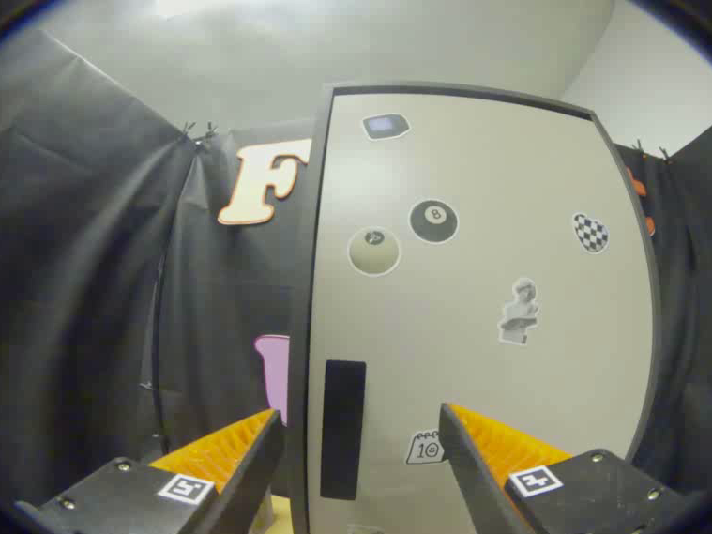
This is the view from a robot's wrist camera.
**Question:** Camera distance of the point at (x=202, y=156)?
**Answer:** 90.0 cm.

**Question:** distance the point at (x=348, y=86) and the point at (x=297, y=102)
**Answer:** 83.8 cm.

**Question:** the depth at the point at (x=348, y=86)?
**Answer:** 29.5 cm.

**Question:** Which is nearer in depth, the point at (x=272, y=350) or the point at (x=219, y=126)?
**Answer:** The point at (x=272, y=350).

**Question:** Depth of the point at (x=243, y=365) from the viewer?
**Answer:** 63.7 cm.

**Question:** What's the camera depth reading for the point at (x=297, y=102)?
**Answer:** 96.7 cm.

